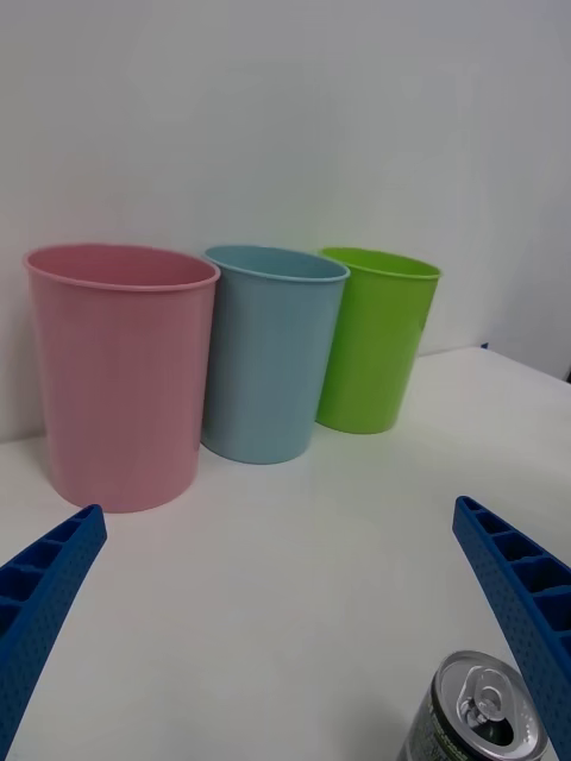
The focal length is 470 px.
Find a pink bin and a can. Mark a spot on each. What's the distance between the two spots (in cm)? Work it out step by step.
Pink bin: at (119, 368), depth ≈ 38.3 cm
Can: at (476, 710), depth ≈ 22.2 cm
Offset in the image plane ≈ 28.3 cm
Depth offset = 38.3 - 22.2 = 16.1 cm
Total distance = √(offset in the image plane² + depth offset²) = √(28.3² + 16.1²) = 32.6 cm
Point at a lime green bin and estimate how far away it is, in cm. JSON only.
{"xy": [372, 338], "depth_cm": 58.4}
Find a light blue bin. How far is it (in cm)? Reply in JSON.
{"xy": [267, 351], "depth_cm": 49.0}
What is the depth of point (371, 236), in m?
0.719
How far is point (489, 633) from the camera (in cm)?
37.9
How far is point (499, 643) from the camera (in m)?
0.372
